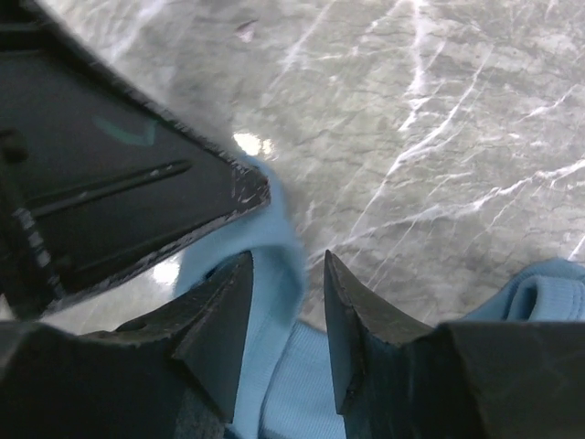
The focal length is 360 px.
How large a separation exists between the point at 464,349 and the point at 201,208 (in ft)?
0.32

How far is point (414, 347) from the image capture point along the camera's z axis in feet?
0.14

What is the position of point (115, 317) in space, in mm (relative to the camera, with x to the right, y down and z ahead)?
(-103, 56, 199)

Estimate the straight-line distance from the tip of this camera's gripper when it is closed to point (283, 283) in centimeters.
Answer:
4.6

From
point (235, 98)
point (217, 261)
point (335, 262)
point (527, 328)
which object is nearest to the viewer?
point (527, 328)

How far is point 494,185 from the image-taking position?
19.0 cm

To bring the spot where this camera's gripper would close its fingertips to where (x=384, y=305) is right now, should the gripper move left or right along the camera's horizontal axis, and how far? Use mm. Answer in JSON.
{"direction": "right", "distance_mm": 27}

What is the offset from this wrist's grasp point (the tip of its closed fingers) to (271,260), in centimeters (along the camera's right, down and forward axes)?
(-0.9, 0.3, 3.6)

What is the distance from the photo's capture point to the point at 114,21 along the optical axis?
18.5cm

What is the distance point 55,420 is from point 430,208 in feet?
0.60

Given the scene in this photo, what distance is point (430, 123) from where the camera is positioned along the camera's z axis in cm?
18.8

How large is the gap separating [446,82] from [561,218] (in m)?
0.10

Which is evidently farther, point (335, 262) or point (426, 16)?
point (426, 16)

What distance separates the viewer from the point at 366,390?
61 mm

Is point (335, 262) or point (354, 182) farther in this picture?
point (354, 182)

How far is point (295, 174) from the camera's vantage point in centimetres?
19.1

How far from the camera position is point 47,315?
8.0 cm

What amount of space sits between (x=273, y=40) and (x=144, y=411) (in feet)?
0.58

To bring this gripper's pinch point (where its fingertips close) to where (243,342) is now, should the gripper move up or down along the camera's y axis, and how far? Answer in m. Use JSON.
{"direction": "down", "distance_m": 0.026}

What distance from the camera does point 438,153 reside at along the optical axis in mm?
189

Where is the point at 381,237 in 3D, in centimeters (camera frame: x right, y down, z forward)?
(4.4, 1.0, 19.3)

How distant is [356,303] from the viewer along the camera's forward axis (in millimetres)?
92

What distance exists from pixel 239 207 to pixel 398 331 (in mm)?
75

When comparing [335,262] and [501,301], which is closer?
[335,262]

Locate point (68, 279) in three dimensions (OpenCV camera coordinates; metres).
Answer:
(-0.054, 0.014, 0.083)

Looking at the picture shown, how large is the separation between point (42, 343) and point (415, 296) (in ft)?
0.61

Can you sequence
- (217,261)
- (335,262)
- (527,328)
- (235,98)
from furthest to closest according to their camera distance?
1. (235,98)
2. (217,261)
3. (335,262)
4. (527,328)
